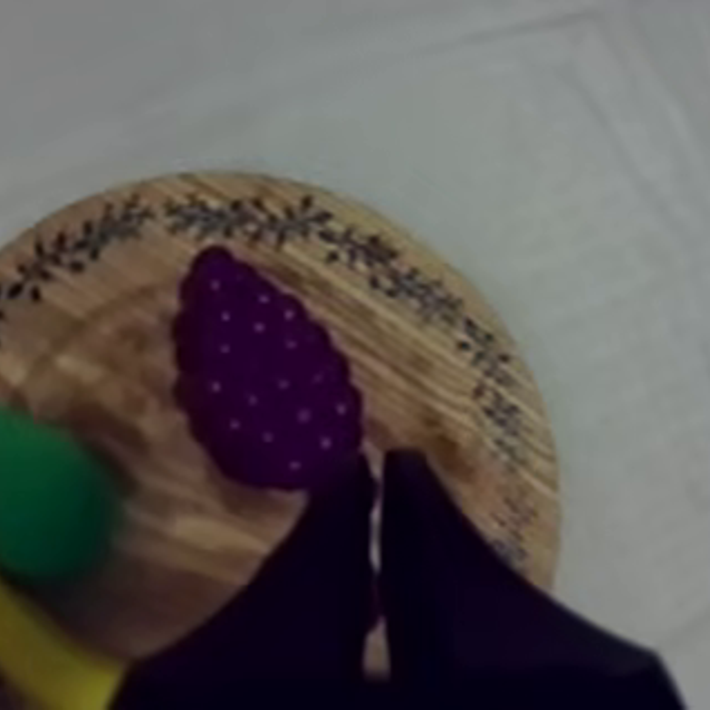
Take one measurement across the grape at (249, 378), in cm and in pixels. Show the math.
Real size ~ 7.4 cm
Edges: (189, 421), (322, 328)
Apparent size = sqrt((322 - 189)**2 + (421 - 328)**2) = 162 px
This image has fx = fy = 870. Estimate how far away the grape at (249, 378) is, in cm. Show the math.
Depth = focal length * real size / apparent size = 870 * 7.4 / 162 = 39.7 cm
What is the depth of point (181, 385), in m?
0.390
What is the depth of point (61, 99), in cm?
42.7
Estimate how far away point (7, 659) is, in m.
0.332
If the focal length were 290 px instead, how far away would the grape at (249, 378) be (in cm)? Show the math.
Depth = focal length * real size / apparent size = 290 * 7.4 / 162 = 13.2 cm
